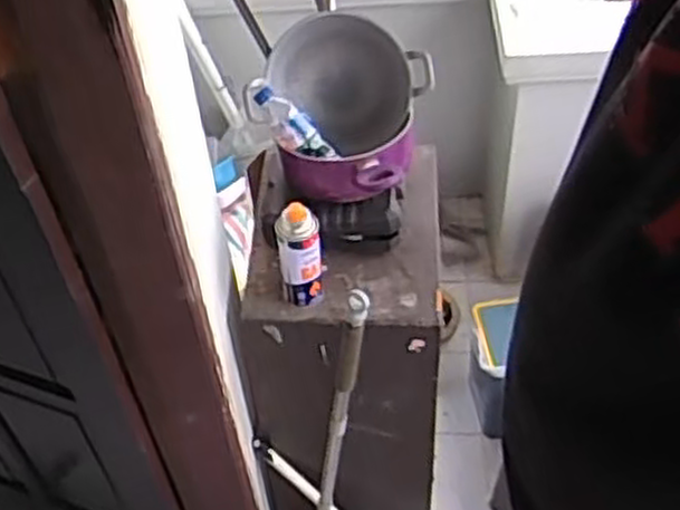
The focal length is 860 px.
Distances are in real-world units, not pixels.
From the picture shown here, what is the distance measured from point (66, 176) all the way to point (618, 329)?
88.1 centimetres

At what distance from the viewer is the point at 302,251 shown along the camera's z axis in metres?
1.356

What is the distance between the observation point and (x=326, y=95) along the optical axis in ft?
4.885

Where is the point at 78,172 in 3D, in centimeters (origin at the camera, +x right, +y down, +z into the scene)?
(-32.9, -10.4, 106.7)

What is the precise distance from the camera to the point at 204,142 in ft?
9.606

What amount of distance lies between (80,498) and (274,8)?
153.2 cm

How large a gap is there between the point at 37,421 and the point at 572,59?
67.68 inches

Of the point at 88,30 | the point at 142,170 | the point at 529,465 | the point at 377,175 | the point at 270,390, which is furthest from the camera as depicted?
the point at 270,390

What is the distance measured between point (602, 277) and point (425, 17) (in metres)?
2.560

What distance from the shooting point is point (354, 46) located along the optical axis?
4.857 feet

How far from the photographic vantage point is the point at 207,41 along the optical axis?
8.838 ft

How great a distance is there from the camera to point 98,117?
1.027 meters

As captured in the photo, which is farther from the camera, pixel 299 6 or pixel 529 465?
pixel 299 6

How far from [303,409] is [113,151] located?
2.297ft

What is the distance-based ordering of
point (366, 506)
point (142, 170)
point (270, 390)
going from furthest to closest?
1. point (366, 506)
2. point (270, 390)
3. point (142, 170)

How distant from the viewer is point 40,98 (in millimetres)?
967

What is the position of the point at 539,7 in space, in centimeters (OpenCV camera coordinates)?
(58.8, -73.0, 255.6)

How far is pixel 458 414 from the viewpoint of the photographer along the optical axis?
105.28 inches

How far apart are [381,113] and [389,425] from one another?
0.578 meters

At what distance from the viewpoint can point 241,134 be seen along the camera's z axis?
2855 mm

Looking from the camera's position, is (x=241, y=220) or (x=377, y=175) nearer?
(x=377, y=175)

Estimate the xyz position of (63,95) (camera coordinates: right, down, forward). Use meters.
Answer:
(-0.320, -0.185, 0.979)

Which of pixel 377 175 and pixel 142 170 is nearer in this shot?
pixel 142 170
